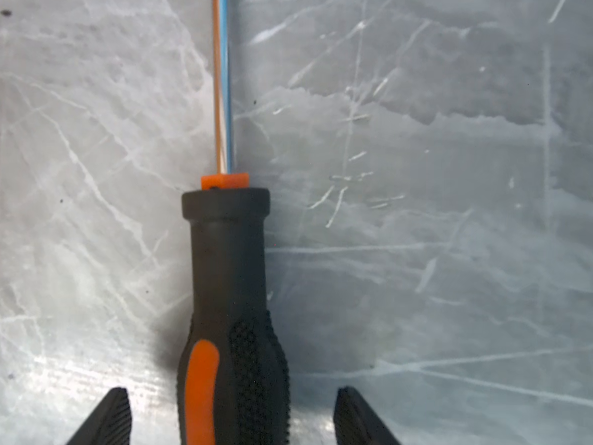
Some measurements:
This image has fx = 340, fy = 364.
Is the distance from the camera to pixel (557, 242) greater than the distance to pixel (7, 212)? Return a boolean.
true

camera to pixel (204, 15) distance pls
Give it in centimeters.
approximately 10.0 cm

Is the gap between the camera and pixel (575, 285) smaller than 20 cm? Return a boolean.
true

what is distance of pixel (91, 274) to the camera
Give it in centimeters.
approximately 10.2 cm

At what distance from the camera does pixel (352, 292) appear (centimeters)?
approximately 11.2 cm

